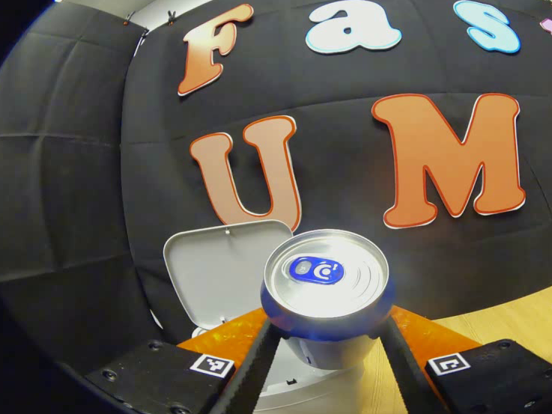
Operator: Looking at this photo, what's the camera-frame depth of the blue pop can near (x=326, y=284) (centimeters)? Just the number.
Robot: 9.4
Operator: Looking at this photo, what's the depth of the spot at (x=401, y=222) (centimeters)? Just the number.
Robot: 48.2
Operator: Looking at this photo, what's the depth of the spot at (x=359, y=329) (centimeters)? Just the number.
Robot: 8.6
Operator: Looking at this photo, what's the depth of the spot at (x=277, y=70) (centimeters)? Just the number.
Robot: 52.8
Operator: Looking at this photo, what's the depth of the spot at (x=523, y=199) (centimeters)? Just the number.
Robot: 34.5
